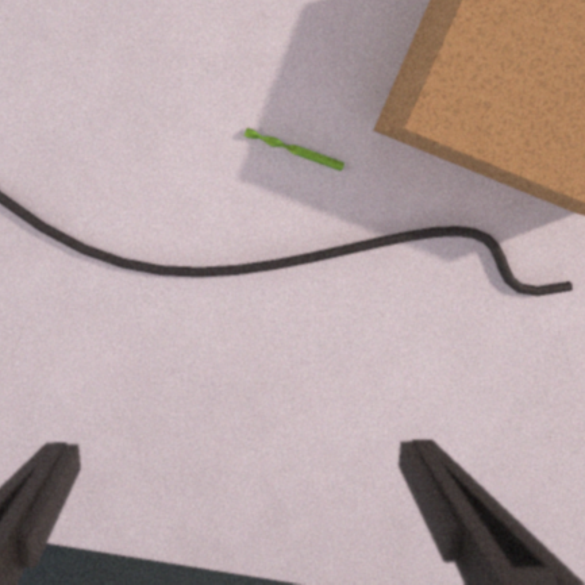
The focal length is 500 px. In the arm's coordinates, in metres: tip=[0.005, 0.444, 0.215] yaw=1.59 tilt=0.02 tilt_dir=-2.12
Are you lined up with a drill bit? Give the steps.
Drill bit: pixel (297, 150)
Where the gripper would land: (246, 226)
Error right in the picture ≈ 0.028 m
Error up in the picture ≈ 0.043 m
Picture right, in the arm's axes = (cos(yaw), sin(yaw)) = (cos(1.59), sin(1.59)) = (-0.019, 1.000)
Picture up, in the arm's axes = (-sin(yaw), cos(yaw)) = (-1.000, -0.019)
Move = error right × picture right + error up × picture up = 0.028 × (-0.019, 1.000) + 0.043 × (-1.000, -0.019) = (-0.044, 0.027) m
Target = tip + move = (0.005, 0.444) + (-0.044, 0.027) = (-0.039, 0.471) m
Length of the move = √((-0.044)² + 0.027²) = 0.052 m
Lined up (within 0.02 m)? 0.052 ≥ 0.02, so no
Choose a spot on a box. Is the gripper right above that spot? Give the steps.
Box: pixel (546, 77)
Where the gripper would land: (246, 226)
Error right in the picture ≈ 0.130 m
Error up in the picture ≈ 0.076 m
Picture right, in the arm's axes = (cos(yaw), sin(yaw)) = (cos(1.59), sin(1.59)) = (-0.019, 1.000)
Picture up, in the arm's axes = (-sin(yaw), cos(yaw)) = (-1.000, -0.019)
Move = error right × picture right + error up × picture up = 0.130 × (-0.019, 1.000) + 0.076 × (-1.000, -0.019) = (-0.078, 0.129) m
Target = tip + move = (0.005, 0.444) + (-0.078, 0.129) = (-0.073, 0.573) m
Length of the move = √((-0.078)² + 0.129²) = 0.151 m
Lined up (within 0.02 m)? 0.151 ≥ 0.02, so no
